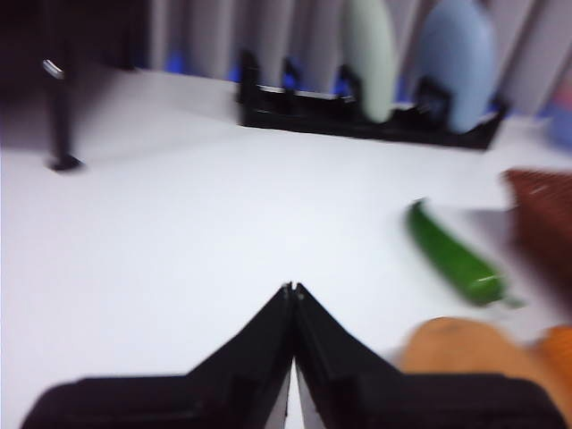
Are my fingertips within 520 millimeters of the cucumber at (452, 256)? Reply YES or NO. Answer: YES
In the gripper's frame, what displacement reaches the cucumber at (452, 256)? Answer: right by 133 millimeters, down by 79 millimeters, forward by 191 millimeters
